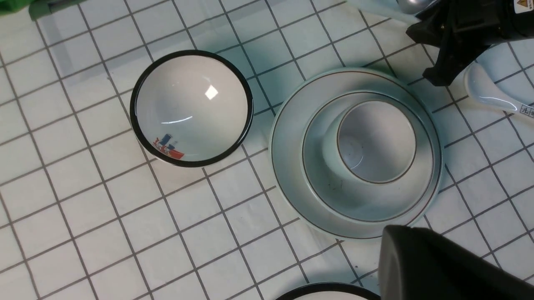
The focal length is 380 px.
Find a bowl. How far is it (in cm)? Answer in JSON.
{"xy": [192, 106], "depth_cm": 37.9}
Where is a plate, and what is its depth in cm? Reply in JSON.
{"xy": [343, 80], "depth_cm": 40.0}
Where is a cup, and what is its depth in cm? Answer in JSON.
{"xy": [369, 144], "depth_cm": 37.6}
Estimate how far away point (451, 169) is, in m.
0.409
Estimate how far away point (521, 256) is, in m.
0.397
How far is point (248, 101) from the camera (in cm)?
35.2
